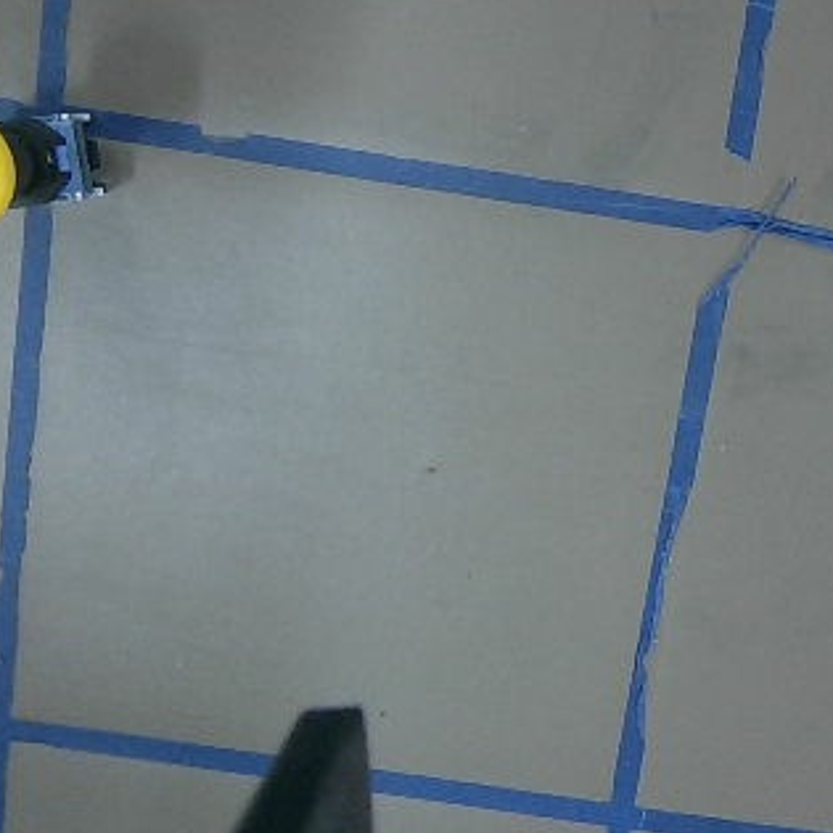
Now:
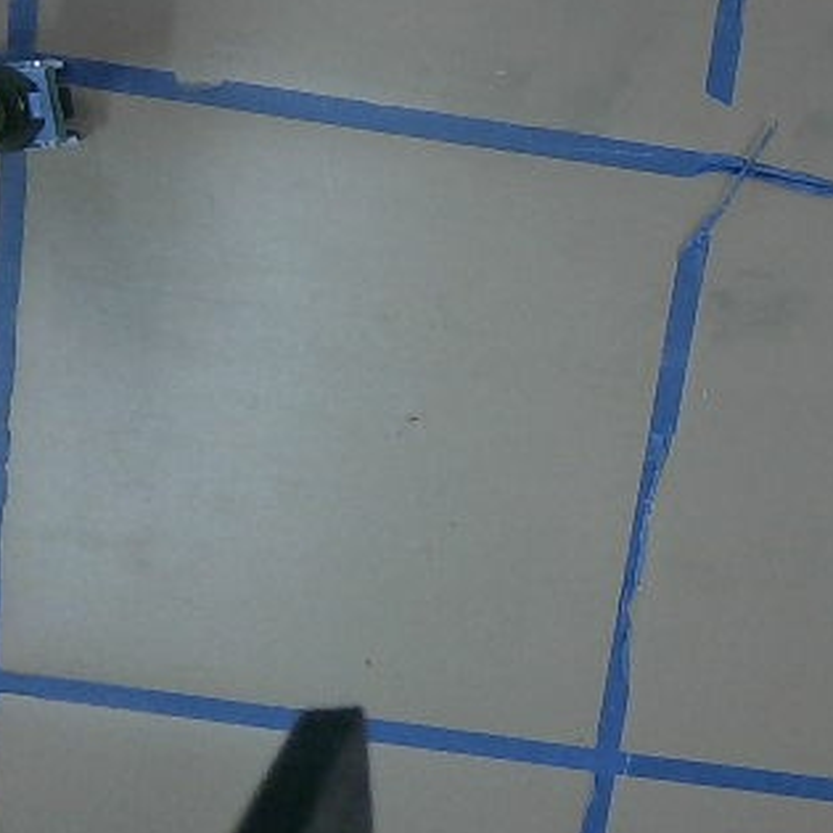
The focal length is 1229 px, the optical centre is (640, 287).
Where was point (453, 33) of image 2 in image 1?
[475, 88]
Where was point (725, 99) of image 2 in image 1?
[745, 154]
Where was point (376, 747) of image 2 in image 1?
[388, 795]
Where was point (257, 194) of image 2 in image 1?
[280, 246]
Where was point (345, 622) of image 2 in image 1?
[360, 673]
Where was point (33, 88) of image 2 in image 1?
[60, 141]
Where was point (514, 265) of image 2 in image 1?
[533, 318]
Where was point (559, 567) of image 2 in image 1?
[575, 619]
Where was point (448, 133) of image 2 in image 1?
[469, 187]
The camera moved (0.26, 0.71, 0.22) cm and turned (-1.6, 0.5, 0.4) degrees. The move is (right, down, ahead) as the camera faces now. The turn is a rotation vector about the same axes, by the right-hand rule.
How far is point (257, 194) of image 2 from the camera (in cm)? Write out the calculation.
In image 1: (280, 246)
Lens distortion: small
With the camera's turn undone = (280, 246) rotated by (1.6, -0.5, -0.4) degrees = (267, 214)
Disparity in y = 214 − 194 = 20 px
Pixels from centre = 214 − 287 = -73 px
Depth = (focal length × move down − pixels from centre × move ahead) ÷ disparity = (1229 × 0.71 − (-73) × 0.22) ÷ 20 = (872.59 − (-16.06)) ÷ 20 = 888.65 ÷ 20 = 44.4 cm
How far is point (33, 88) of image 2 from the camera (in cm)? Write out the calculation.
In image 1: (60, 141)
Lens distortion: small
With the camera's turn undone = (60, 141) rotated by (1.6, -0.5, -0.4) degrees = (44, 110)
Disparity in y = 110 − 88 = 22 px
Pixels from centre = 110 − 287 = -177 px
Depth = (focal length × move down − pixels from centre × move ahead) ÷ disparity = (1229 × 0.71 − (-177) × 0.22) ÷ 22 = (872.59 − (-38.94)) ÷ 22 = 911.53 ÷ 22 = 41.4 cm
